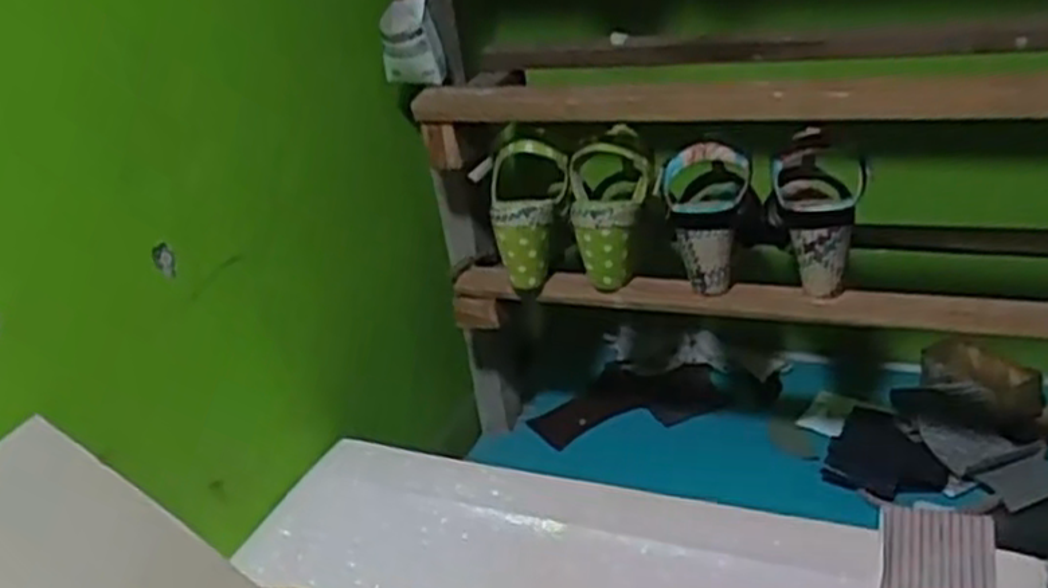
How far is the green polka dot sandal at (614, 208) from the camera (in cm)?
89.9
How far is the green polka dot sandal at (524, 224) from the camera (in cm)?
91.8
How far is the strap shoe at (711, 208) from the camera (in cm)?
86.6
